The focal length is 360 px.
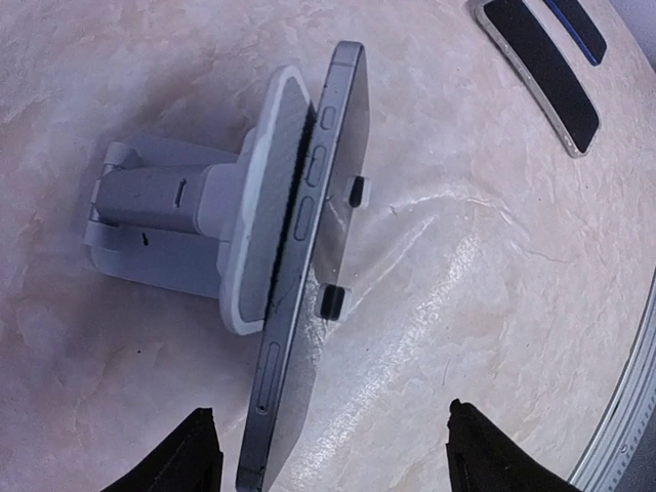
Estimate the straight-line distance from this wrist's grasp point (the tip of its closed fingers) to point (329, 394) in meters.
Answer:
0.084

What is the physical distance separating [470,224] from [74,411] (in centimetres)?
24.3

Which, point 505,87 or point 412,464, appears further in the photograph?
point 505,87

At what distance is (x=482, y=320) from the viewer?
0.207m

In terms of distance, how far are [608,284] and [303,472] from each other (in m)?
0.293

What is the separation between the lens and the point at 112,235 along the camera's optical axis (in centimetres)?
13.5

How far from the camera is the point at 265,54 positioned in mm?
176

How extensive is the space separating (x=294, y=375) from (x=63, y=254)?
12.8 centimetres

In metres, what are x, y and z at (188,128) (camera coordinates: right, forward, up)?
(-0.069, 0.162, 0.058)

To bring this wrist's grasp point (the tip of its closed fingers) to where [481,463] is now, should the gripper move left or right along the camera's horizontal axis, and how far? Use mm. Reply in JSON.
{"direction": "right", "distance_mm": 34}

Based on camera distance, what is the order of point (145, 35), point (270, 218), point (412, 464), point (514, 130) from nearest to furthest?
point (270, 218), point (145, 35), point (412, 464), point (514, 130)

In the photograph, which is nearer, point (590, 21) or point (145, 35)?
point (145, 35)

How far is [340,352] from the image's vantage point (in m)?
0.178

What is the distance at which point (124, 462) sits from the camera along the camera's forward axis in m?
0.140

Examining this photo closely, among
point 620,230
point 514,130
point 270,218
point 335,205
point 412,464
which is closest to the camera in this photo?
point 270,218

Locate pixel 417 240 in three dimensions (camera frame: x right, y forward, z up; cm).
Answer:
(4.9, 19.6, 0.3)

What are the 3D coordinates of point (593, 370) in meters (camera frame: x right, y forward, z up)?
(0.233, 0.246, -0.109)

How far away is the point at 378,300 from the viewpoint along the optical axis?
0.186 meters

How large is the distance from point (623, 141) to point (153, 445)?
0.479 metres

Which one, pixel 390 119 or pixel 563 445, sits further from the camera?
pixel 563 445

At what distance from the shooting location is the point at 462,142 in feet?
0.693

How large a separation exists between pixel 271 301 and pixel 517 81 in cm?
26.0

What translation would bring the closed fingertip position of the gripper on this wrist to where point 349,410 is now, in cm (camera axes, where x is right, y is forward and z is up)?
(0.9, 8.3, -3.5)

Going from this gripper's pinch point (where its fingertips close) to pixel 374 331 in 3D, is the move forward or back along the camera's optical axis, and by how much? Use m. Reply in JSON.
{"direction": "forward", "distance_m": 0.090}

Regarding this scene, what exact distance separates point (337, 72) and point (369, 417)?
0.167m

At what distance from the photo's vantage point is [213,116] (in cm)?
16.6

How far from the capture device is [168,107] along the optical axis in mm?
159
